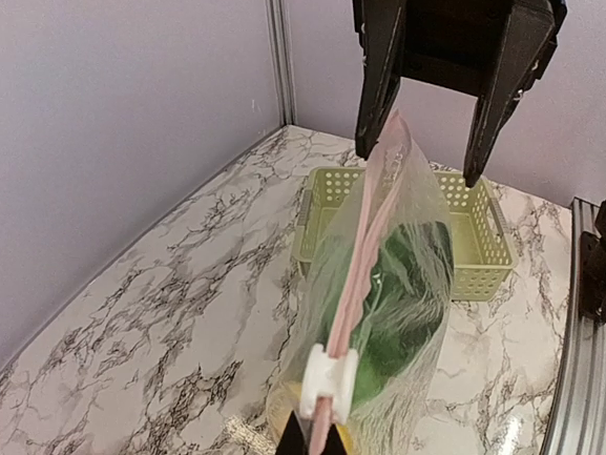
Question: Find the distance between the spot at pixel (228, 137) and the camera. [inches] A rough figure will do.
Answer: 30 inches

Question: Find the distance between the spot at pixel (440, 402) and the camera. [inches] A rough figure will do.
Answer: 14 inches

Question: Find the distance between the spot at pixel (546, 114) and the camera. [inches] A rough figure will do.
Answer: 22 inches

Question: Find the distance between the spot at pixel (318, 61) and the camera. [inches] A rough figure will do.
Answer: 30 inches

